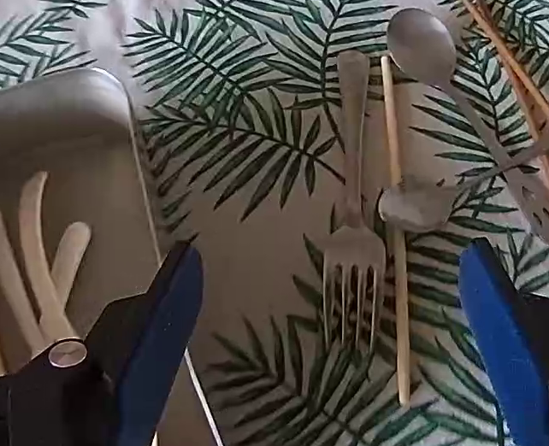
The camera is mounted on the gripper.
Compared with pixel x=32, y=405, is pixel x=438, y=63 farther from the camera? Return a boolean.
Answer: True
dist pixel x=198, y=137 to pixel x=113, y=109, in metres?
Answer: The distance separating pixel x=198, y=137 and pixel x=113, y=109 is roughly 0.050 meters.
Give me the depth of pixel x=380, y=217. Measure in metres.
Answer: The range from the camera to pixel x=380, y=217 is 0.255 meters.
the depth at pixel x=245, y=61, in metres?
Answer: The depth at pixel x=245, y=61 is 0.301 meters.
